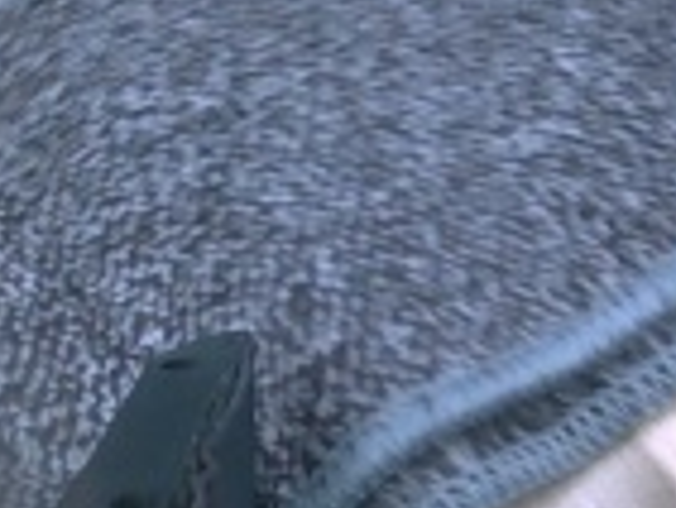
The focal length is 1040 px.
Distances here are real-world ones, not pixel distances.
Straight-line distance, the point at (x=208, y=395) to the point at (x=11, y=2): 8 cm.
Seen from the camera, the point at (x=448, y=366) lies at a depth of 10 cm.
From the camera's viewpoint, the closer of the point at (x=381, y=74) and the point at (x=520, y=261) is the point at (x=520, y=261).
